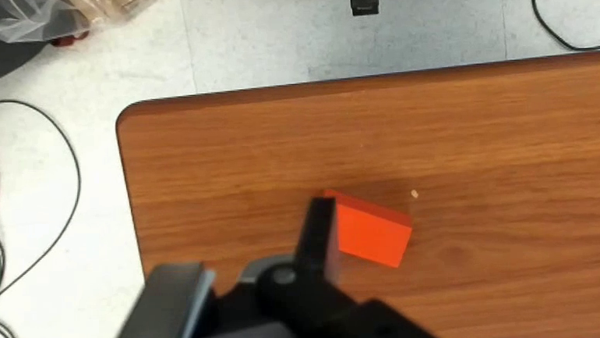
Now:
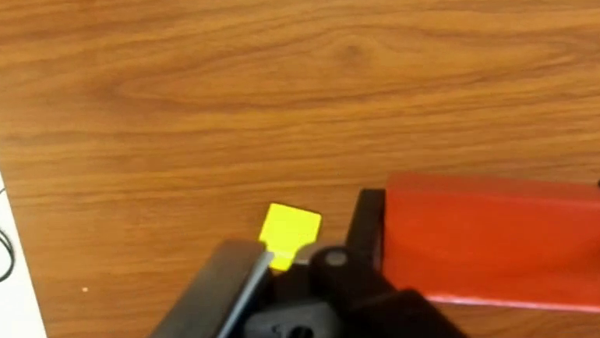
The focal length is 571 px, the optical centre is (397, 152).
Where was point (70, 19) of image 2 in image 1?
[230, 231]
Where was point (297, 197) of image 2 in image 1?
out of view
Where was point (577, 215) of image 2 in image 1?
out of view
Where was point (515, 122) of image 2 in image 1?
[577, 300]
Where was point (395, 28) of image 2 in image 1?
[487, 234]
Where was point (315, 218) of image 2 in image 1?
out of view
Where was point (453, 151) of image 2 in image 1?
[530, 323]
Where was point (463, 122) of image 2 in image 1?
[537, 302]
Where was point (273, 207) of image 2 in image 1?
out of view
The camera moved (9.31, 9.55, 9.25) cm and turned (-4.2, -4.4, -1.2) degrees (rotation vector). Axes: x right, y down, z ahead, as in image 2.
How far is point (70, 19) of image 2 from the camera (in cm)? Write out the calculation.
In image 1: (230, 231)
Lens distortion: small
Without the rotation = (230, 231) rotated by (4.2, 4.4, 1.2) degrees = (277, 185)
Disparity in x = 277 - 70 = 207 px
Pixels from centre = 277 - 397 = -120 px
Depth = (focal length * move right - pixels from centre * move ahead) / disparity = (571 * 9.31 - (-120) * 9.25) / 207 = (5316.01 - (-1110)) / 207 = 6426.01 / 207 = 31.0 cm
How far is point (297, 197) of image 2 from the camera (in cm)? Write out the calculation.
In image 1: out of view, so can't triangulate
Estimated depth: about 33.2 cm
